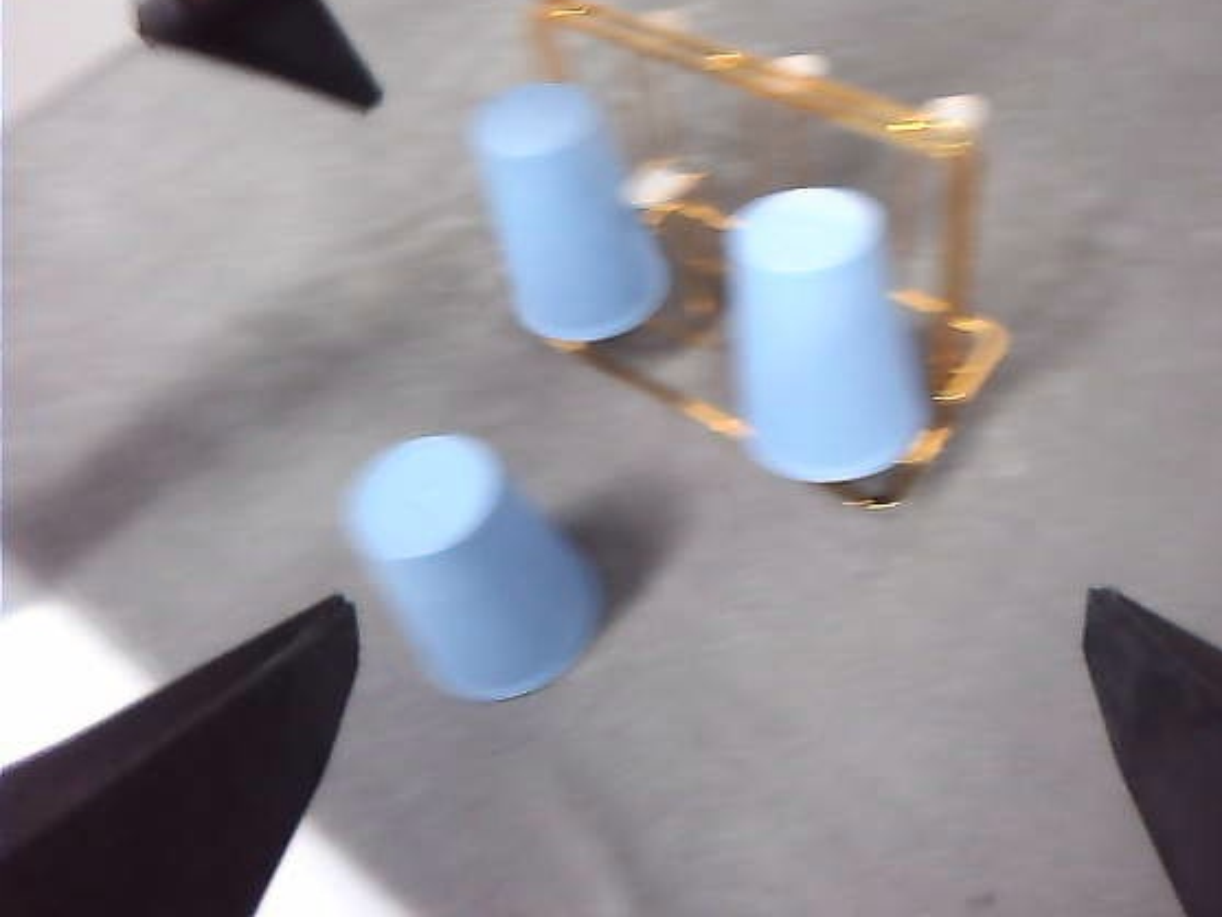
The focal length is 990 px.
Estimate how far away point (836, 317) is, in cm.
38.5
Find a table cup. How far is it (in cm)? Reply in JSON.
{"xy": [474, 567], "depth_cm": 37.9}
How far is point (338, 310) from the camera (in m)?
0.61
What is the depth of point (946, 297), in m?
0.43
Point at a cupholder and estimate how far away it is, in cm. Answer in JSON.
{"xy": [944, 139], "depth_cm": 37.5}
